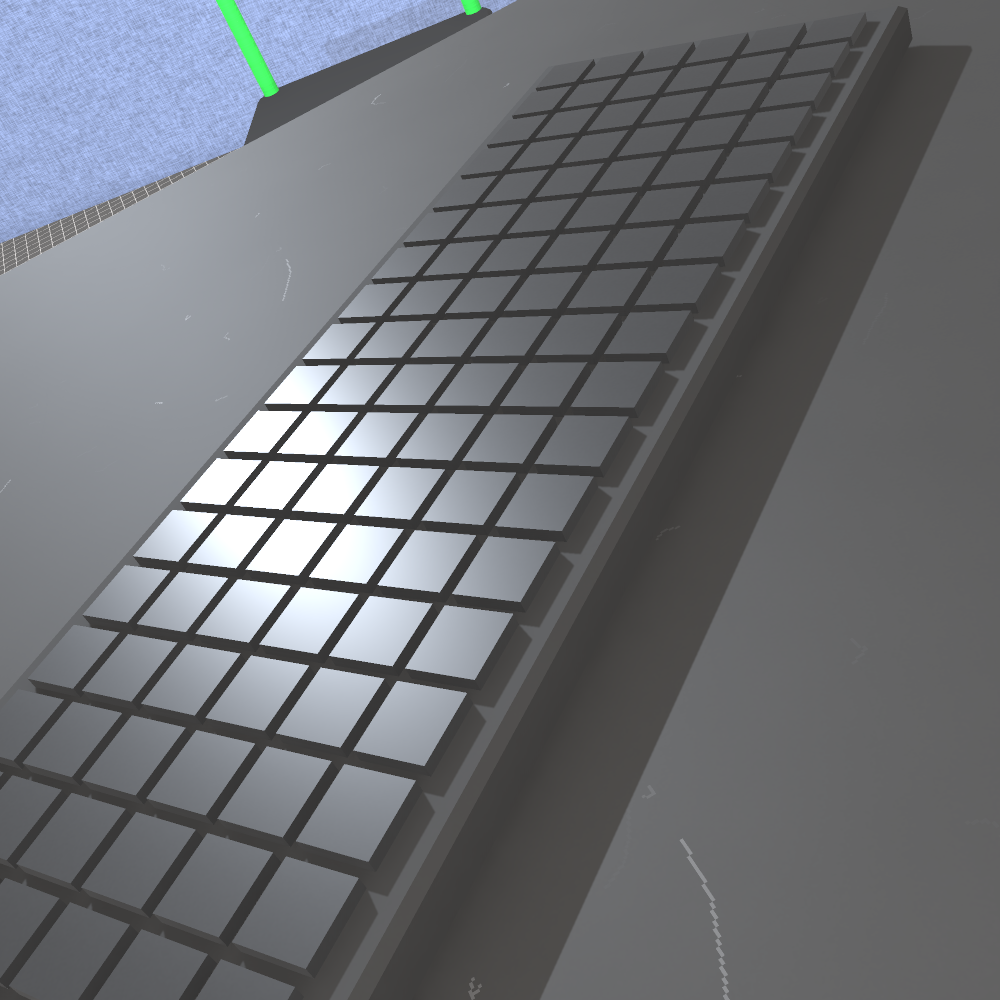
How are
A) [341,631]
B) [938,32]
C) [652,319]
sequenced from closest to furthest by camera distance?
[341,631] < [652,319] < [938,32]

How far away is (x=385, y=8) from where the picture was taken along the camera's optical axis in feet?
10.72

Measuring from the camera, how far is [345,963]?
0.19 metres

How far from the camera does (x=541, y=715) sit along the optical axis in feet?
0.72

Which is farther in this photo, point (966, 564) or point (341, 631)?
point (341, 631)

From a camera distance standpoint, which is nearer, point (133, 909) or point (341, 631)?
point (133, 909)

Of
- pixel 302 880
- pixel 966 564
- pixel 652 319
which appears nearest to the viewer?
pixel 302 880

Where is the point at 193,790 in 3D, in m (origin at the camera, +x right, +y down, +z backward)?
(-0.056, 0.053, -0.225)

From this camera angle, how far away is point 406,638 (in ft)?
0.77

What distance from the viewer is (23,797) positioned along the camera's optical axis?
0.24 meters

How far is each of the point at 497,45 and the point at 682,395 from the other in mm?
316

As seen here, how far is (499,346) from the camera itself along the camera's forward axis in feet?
0.99

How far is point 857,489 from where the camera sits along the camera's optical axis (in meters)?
0.24

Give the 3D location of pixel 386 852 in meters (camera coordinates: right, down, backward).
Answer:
(-0.019, 0.058, -0.201)

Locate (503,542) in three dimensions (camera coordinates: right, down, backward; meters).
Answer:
(0.001, 0.009, -0.245)

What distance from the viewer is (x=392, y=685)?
23.1 cm

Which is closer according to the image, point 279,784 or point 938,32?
point 279,784

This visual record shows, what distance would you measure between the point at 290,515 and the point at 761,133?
0.550 ft

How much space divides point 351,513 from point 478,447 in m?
0.03

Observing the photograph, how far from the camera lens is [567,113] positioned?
0.40m

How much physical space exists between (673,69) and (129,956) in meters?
0.31

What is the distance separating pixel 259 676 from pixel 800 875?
0.11m
